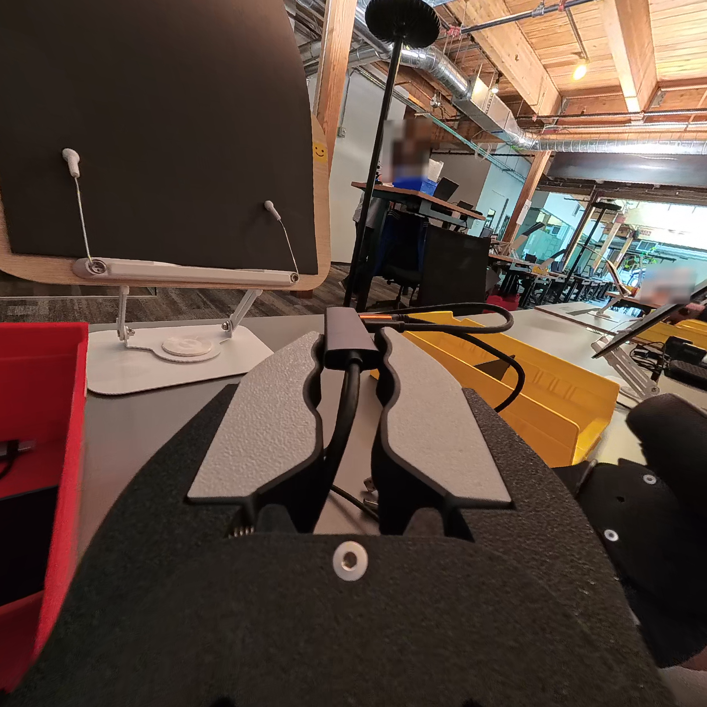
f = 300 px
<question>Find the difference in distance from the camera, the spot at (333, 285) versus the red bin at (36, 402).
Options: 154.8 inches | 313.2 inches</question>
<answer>154.8 inches</answer>
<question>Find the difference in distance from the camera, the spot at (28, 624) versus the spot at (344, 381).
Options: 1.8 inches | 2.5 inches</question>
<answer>1.8 inches</answer>
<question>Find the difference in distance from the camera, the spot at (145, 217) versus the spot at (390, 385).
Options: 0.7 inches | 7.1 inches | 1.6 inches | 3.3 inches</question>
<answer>7.1 inches</answer>
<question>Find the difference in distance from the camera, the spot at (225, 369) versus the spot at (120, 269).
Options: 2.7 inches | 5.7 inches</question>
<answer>5.7 inches</answer>
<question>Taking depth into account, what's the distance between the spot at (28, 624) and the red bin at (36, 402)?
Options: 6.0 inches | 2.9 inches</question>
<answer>6.0 inches</answer>
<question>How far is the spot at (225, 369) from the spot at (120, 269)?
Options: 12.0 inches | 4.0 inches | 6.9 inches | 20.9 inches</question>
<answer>6.9 inches</answer>
